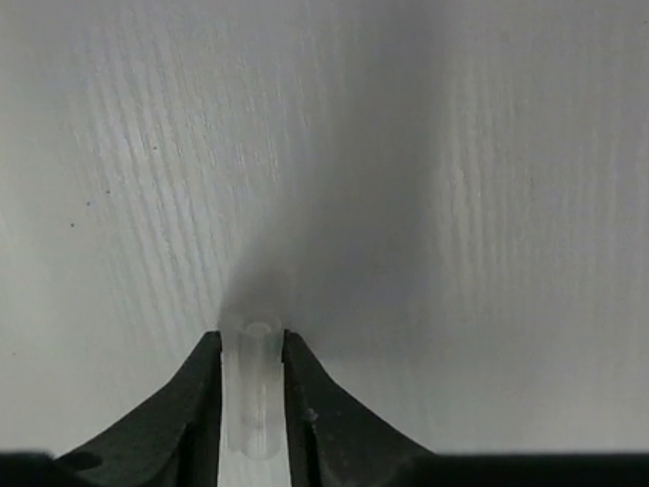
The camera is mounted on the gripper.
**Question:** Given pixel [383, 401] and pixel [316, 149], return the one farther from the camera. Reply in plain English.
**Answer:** Pixel [383, 401] sits farther back.

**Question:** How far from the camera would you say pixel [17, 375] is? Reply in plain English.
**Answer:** Depth: 16.1 centimetres.

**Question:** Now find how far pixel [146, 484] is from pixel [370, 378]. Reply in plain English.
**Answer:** Straight line: 9.6 centimetres.

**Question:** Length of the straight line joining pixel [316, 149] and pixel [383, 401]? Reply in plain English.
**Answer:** approx 6.9 centimetres

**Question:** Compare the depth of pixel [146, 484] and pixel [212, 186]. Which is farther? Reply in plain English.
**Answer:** My answer is pixel [212, 186].

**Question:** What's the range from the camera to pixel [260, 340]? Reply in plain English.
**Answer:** Close to 15.2 centimetres.

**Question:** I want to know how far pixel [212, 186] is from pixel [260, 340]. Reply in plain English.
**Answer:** ~4.2 centimetres

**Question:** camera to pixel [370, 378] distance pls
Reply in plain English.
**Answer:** Depth: 15.4 centimetres.

